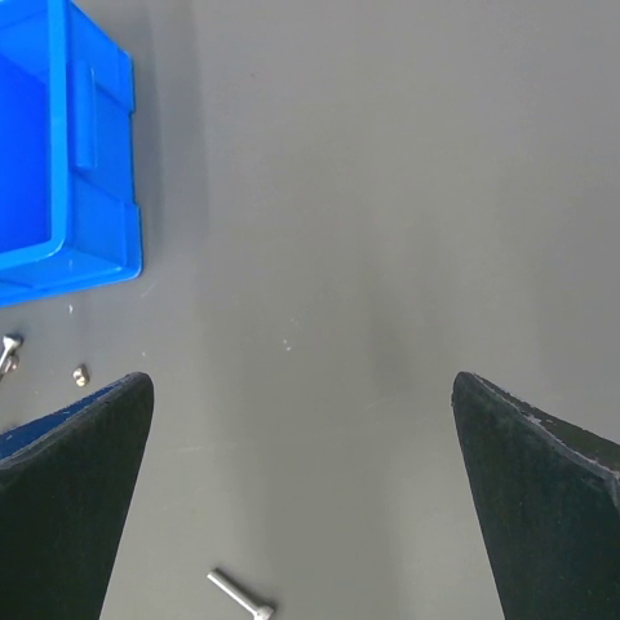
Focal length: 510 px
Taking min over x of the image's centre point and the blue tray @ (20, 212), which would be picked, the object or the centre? the object
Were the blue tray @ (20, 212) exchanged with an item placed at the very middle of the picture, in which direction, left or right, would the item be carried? left
